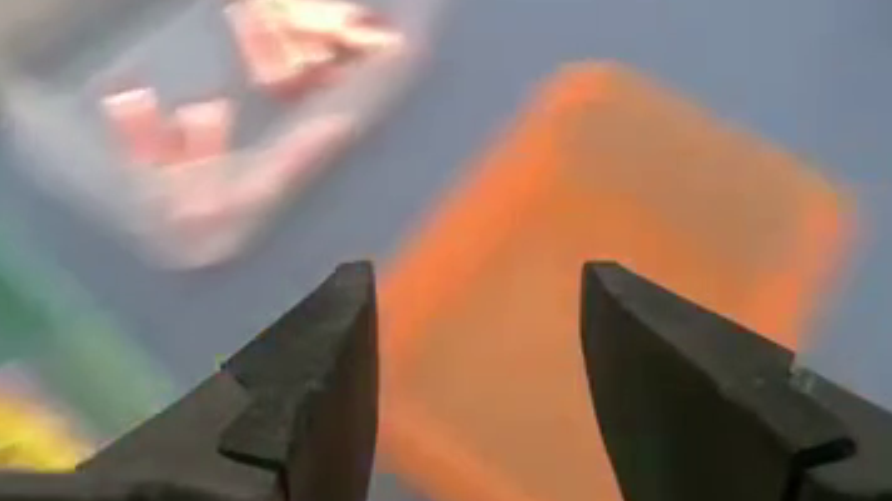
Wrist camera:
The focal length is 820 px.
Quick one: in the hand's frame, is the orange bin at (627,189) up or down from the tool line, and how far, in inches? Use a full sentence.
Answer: The gripper's vertical error to the orange bin at (627,189), expressed in its own frame, is 3.2 inches down.
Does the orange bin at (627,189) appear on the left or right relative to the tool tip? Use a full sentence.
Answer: To grasp the orange bin at (627,189), the jaws have to slide right.
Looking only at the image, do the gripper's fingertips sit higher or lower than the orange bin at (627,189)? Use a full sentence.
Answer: In the image, the gripper's fingertips appear lower than the orange bin at (627,189).
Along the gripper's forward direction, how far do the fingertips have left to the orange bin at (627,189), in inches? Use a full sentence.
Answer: Counting only the direction the gripper points, the orange bin at (627,189) is ahead of the jaw tips by 10.1 inches.
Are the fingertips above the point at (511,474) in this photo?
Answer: Yes.
